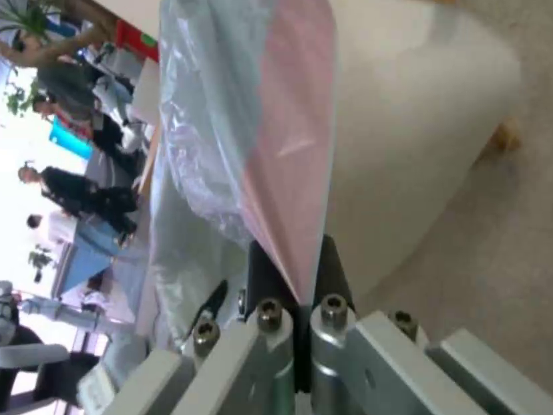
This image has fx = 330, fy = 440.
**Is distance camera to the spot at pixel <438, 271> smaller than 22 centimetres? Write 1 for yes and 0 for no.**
0

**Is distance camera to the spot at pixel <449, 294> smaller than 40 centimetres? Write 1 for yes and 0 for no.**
0

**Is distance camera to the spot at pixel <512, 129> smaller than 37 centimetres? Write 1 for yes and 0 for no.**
0

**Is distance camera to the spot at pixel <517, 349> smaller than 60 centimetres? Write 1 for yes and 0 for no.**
1

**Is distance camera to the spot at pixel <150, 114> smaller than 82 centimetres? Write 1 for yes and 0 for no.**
0

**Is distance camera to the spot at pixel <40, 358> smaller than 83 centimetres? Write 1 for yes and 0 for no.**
0

